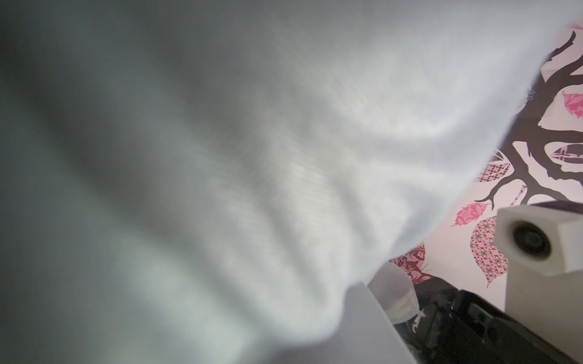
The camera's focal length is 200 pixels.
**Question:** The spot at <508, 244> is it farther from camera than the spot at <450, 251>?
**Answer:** no

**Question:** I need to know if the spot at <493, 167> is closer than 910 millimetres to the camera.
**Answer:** yes

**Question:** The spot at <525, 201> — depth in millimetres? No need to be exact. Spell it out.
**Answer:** four hundred thirty-five millimetres

